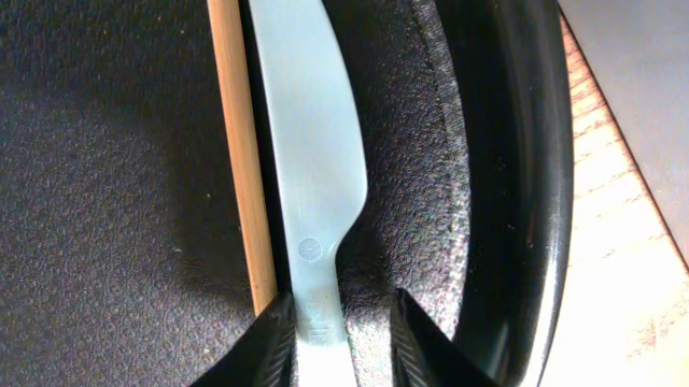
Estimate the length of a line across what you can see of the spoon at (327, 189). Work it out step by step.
True size ~ 2.3 cm
Endpoints: (279, 196), (366, 185)
Size in pixels = sqrt((366 - 279)**2 + (196 - 185)**2) = 88 px
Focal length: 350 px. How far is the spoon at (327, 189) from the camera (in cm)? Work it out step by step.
Distance from the camera = focal length * true size / size in pixels = 350 * 2.3 / 88 = 9.1 cm
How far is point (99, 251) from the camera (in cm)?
10.4
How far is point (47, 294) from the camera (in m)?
0.108
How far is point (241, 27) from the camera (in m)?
0.087
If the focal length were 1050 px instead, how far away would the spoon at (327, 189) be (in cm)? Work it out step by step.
Distance from the camera = focal length * true size / size in pixels = 1050 * 2.3 / 88 = 27.4 cm
